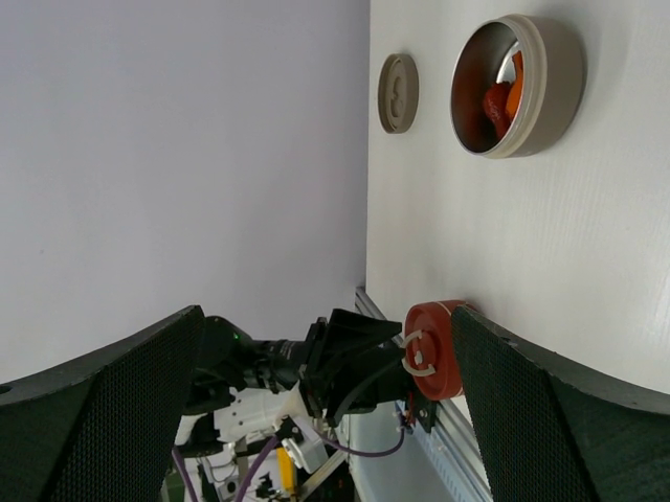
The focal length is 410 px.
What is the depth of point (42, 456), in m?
0.07
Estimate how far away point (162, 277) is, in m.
0.86
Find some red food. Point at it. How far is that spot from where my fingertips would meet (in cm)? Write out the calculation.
Where the fingertips would meet: at (324, 310), depth ~ 14.9 cm
Red food: at (494, 104), depth ~ 38.2 cm
Forward = object depth - fingertip depth = 38.2 - 14.9 = 23.3 cm
Right of the fingertips ~ 15.3 cm
Down from the fingertips ~ -16.1 cm
Total distance = sqrt(forward**2 + right**2 + down**2) = sqrt(23.3**2 + 15.3**2 + (-16.1)**2) = 32.2 cm
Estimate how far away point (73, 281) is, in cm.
82.0
